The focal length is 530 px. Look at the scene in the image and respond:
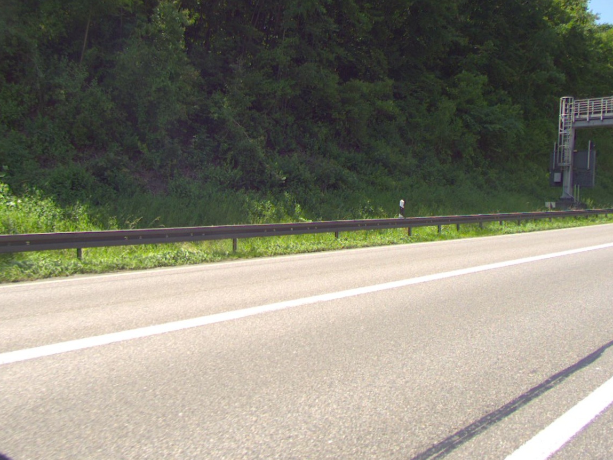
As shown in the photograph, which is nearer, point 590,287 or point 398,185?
point 590,287

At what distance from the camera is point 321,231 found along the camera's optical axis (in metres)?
15.0

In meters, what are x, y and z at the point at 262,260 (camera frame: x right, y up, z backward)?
(-0.98, -0.64, -11.73)

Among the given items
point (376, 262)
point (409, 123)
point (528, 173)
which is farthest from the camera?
point (528, 173)

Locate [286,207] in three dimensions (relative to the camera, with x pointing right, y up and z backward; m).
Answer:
(-0.73, 0.79, -19.14)

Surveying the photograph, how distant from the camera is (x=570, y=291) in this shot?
897 centimetres

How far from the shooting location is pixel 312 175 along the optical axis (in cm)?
2216

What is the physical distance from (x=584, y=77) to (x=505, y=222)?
126 ft

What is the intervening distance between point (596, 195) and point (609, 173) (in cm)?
1449

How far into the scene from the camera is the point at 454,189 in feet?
98.9

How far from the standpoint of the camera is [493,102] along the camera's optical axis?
4516 cm

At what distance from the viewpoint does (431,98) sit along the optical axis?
41.2m

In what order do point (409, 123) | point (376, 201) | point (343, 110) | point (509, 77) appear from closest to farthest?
point (376, 201) < point (343, 110) < point (409, 123) < point (509, 77)

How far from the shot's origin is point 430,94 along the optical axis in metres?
39.6

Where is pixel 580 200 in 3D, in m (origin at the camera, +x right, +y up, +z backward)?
(17.24, 1.93, -36.84)

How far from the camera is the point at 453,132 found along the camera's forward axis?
35.2 meters

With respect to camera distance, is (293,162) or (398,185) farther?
(398,185)

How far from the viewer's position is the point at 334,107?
1160 inches

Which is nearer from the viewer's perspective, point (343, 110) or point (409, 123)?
point (343, 110)

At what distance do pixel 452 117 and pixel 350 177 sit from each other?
18337 millimetres

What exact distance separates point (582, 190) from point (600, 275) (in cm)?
3765

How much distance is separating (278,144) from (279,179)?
5.66 meters

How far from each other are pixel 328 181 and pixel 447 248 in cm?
750
